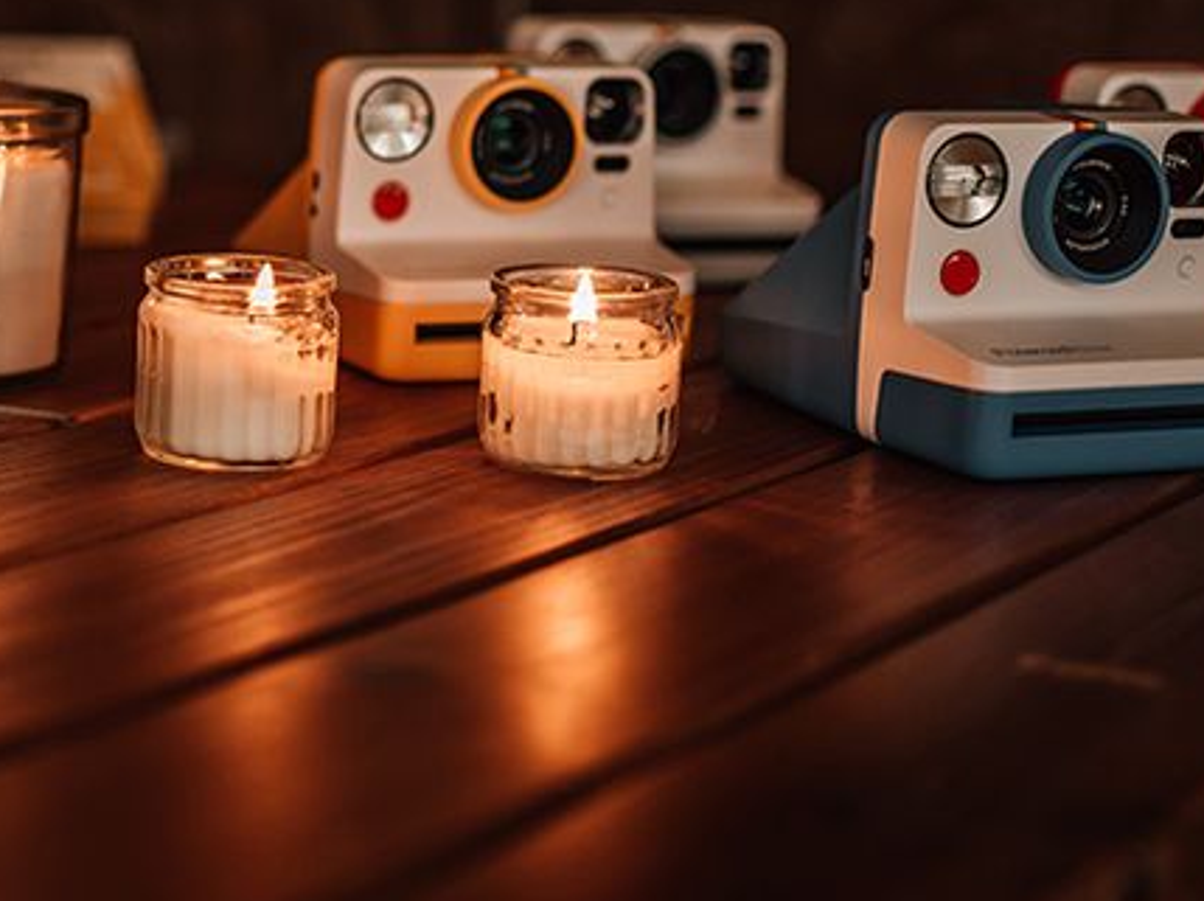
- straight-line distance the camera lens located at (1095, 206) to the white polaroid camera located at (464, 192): 18.1 cm
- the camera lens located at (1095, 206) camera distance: 95.8 cm
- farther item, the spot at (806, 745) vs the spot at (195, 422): the spot at (195, 422)
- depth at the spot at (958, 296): 93.1 cm
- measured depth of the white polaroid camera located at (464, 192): 101.0 cm
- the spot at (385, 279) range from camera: 97.9 cm
